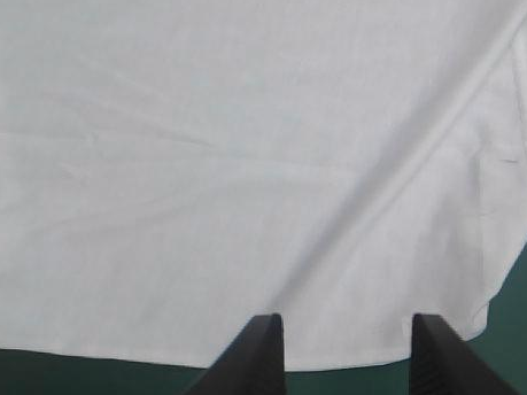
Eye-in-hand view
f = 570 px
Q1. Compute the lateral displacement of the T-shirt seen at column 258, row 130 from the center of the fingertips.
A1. 0.052 m left

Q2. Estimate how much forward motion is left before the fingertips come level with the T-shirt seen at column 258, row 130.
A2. 0.256 m

